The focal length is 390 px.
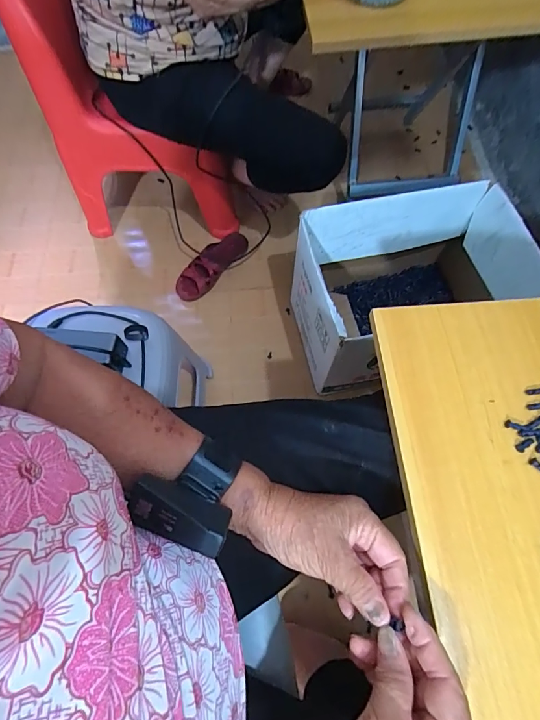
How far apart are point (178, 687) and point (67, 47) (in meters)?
0.956

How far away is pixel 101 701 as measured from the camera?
0.155 meters

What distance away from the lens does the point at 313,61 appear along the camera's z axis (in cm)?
126.3

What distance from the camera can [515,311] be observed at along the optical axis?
0.394 m

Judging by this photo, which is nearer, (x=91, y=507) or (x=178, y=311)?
(x=91, y=507)

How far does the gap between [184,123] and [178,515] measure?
74.2cm

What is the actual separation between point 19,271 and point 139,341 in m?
0.682

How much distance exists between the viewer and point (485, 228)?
807mm

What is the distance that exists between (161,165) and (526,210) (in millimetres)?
922

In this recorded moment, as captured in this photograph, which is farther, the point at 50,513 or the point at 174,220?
the point at 174,220

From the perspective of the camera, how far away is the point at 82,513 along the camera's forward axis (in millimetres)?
185

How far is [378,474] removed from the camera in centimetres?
36.1

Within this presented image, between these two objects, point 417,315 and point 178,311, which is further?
point 178,311

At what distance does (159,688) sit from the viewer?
200 mm

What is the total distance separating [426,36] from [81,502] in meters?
0.783

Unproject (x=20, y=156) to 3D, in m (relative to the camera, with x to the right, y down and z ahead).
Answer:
(-0.749, -0.610, 1.148)

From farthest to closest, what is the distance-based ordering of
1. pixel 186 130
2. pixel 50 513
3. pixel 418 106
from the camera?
pixel 418 106 → pixel 186 130 → pixel 50 513

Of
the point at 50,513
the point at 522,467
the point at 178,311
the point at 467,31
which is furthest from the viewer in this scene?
the point at 178,311

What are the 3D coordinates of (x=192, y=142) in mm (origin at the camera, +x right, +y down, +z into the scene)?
(-154, -428, 768)

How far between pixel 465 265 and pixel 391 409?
0.777 meters

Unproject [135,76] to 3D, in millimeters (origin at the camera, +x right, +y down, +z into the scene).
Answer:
(-237, -497, 680)

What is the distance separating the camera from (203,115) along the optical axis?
73.1 cm

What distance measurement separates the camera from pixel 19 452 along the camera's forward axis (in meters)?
0.181
